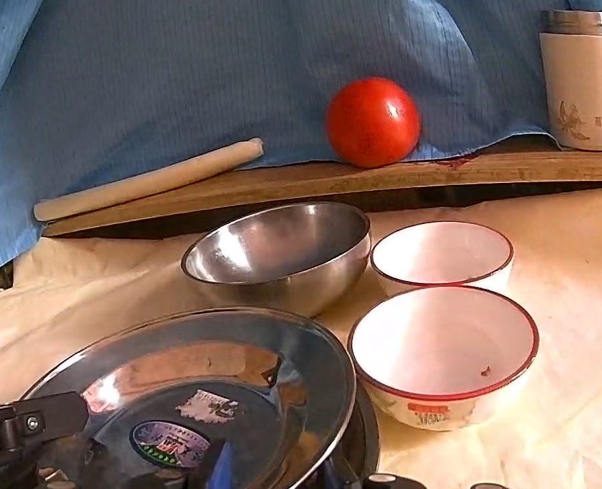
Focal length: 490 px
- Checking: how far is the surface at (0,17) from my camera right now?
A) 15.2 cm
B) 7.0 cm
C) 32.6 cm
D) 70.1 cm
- C
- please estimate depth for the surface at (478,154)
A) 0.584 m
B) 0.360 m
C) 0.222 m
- B
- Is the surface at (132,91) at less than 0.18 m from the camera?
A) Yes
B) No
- B
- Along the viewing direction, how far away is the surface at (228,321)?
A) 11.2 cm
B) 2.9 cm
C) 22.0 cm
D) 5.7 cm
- C
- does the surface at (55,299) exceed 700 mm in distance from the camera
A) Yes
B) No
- B
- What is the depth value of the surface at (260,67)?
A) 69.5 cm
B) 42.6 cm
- B
